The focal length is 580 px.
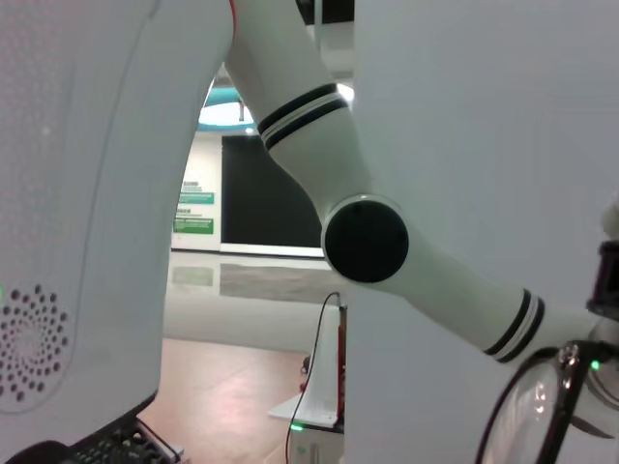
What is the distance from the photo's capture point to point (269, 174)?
121.72 inches

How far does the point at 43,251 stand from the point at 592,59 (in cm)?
64.1

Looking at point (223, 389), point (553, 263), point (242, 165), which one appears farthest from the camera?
point (242, 165)

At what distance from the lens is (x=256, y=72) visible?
391mm

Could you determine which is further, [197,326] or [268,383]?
[197,326]

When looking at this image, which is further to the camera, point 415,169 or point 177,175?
point 415,169

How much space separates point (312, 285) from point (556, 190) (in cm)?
219.6

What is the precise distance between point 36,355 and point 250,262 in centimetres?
291.2

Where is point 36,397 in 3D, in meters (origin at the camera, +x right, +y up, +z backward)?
(-0.102, -0.060, -0.216)

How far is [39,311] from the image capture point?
0.214m

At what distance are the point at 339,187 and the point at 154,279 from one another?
166 millimetres

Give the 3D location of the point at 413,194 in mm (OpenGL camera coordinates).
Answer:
(121, 49, -733)

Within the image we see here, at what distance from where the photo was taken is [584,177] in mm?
676

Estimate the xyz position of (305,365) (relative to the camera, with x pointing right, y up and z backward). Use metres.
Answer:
(-0.041, -0.478, -2.123)

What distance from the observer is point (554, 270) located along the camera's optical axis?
698 millimetres

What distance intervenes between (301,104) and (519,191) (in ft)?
1.295

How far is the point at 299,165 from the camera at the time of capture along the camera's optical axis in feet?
1.336

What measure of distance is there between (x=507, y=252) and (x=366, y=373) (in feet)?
0.784

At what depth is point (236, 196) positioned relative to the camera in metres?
3.150

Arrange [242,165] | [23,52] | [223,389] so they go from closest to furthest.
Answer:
[23,52] < [223,389] < [242,165]

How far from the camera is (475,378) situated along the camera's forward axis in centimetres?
73.6

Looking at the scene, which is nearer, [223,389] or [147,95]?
[147,95]

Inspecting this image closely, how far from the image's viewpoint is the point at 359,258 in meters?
0.396
